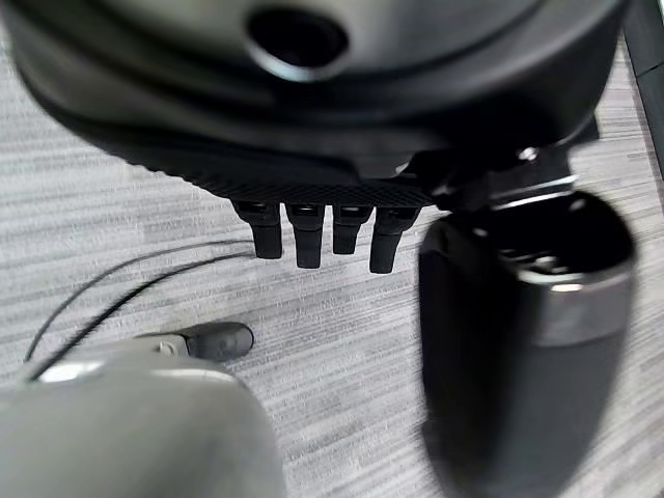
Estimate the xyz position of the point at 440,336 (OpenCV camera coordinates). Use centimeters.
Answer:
(3.1, 2.5, 10.4)

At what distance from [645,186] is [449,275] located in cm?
133.2

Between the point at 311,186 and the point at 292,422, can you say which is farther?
the point at 292,422

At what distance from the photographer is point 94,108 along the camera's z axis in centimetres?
5.2

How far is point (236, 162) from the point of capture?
0.065 m

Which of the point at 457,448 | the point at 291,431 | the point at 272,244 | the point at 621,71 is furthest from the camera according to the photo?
the point at 621,71

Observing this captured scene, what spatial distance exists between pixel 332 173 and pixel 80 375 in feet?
0.973

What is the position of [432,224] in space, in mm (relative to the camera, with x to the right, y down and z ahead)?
(27, -11, 98)

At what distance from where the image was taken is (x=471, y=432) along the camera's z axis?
0.342ft

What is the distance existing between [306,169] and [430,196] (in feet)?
0.110

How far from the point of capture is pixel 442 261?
0.095 metres

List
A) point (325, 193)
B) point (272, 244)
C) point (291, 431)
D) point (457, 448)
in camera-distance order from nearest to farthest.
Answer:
point (325, 193), point (457, 448), point (272, 244), point (291, 431)

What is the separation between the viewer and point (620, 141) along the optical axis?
0.964 meters

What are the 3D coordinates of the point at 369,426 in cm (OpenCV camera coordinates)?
(4.7, 33.4, 63.6)

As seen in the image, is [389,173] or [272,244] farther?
[272,244]

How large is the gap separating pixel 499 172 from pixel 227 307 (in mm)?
503

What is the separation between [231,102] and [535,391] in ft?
0.325

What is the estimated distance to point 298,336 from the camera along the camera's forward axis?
0.581m

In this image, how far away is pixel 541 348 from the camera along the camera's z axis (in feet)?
0.261

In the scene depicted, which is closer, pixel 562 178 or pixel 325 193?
pixel 562 178

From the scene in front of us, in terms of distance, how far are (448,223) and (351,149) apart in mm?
43

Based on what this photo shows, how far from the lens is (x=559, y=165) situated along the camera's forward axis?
6.2 cm

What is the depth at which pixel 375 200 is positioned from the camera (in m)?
0.089
